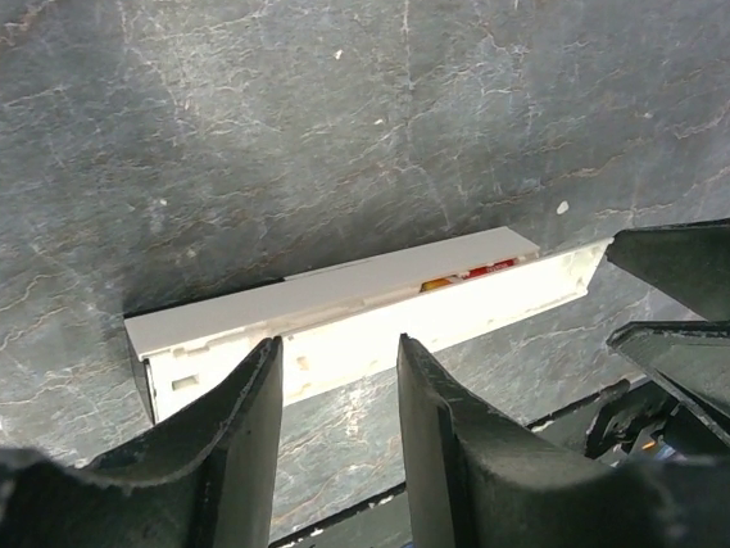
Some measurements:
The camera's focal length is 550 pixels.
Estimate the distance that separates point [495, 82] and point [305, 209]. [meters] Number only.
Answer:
0.080
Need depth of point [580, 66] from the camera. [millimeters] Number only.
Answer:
209
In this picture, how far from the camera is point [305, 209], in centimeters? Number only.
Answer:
17.6
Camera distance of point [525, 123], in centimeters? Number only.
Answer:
20.9
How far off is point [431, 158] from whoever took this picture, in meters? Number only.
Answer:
0.193
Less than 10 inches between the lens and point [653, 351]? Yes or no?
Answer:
yes
